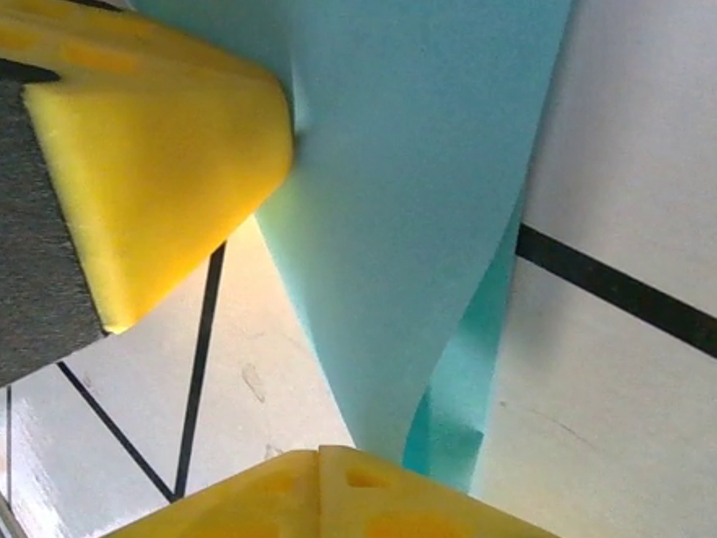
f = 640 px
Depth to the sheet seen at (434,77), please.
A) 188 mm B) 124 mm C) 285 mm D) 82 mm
D
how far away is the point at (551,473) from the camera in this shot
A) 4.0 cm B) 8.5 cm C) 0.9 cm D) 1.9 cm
B
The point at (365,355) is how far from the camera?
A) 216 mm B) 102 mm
B
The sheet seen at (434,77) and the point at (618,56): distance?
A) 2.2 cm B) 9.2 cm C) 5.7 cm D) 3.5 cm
A
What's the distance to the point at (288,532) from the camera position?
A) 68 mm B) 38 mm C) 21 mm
A
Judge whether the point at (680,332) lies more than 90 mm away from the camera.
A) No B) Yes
A
